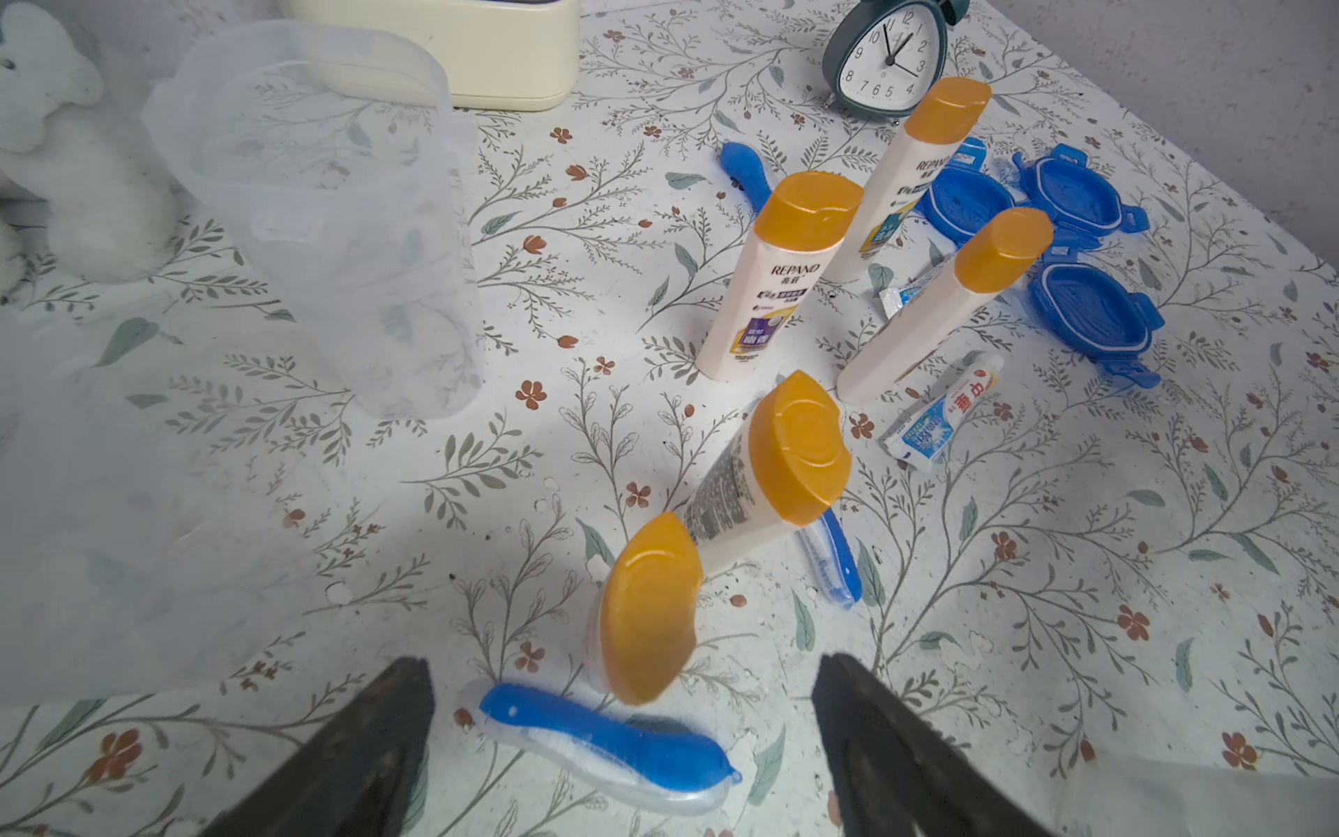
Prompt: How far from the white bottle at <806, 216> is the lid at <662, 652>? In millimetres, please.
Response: 152

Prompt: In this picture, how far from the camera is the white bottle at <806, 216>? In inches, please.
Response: 7.0

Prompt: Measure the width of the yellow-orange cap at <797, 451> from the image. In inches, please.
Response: 1.3

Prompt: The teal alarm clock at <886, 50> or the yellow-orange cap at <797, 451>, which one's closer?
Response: yellow-orange cap

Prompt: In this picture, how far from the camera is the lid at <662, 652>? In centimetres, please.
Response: 12.4

